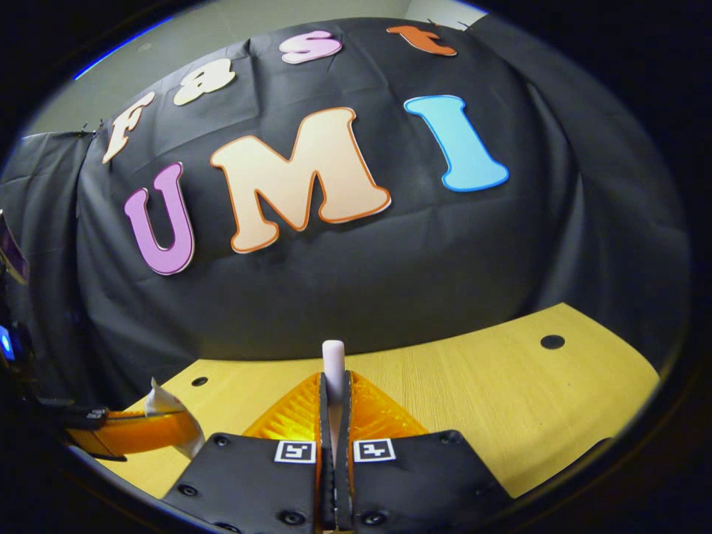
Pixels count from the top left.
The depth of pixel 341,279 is 0.494 m.
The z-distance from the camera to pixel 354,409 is 0.091 m.
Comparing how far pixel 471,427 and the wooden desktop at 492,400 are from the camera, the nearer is pixel 471,427.
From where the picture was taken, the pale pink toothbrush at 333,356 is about 0.125 m away.
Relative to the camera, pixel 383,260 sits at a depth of 0.481 m.
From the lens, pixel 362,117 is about 0.444 m away.
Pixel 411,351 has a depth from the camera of 0.474 m.
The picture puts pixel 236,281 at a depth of 0.508 m.
